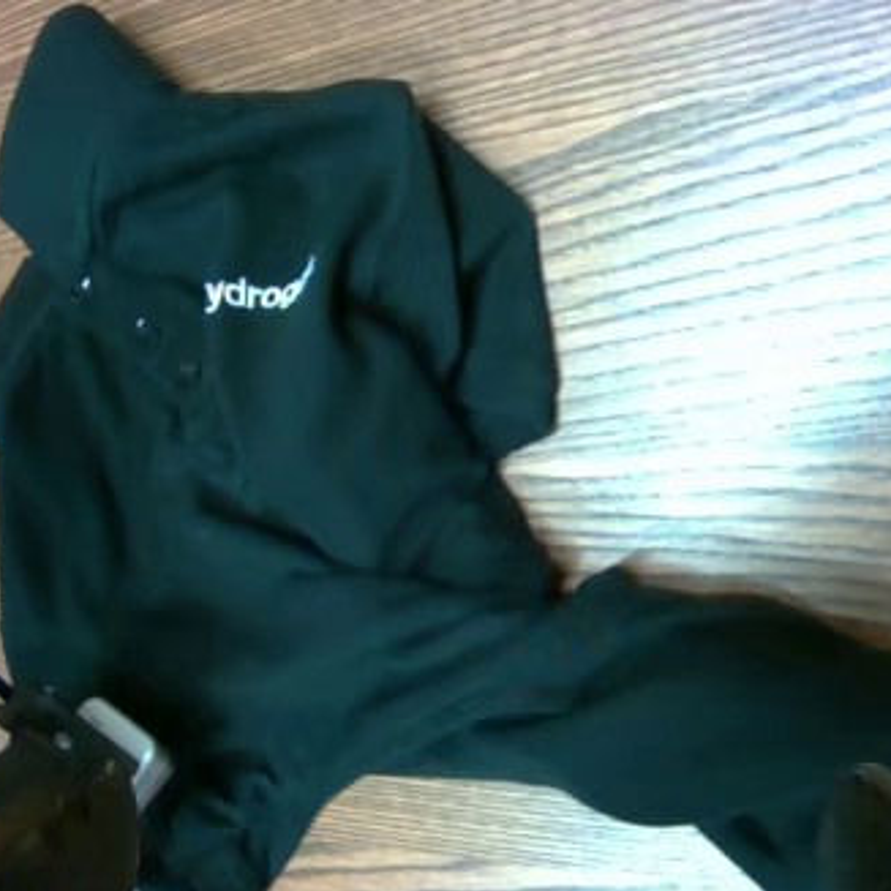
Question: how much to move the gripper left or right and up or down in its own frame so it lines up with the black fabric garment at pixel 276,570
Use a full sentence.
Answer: The sideways and vertical offset from the gripper's axis to the black fabric garment at pixel 276,570 is 0.09 m to the left and 0.12 m down.

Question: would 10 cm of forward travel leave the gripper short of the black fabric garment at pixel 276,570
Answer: Yes.

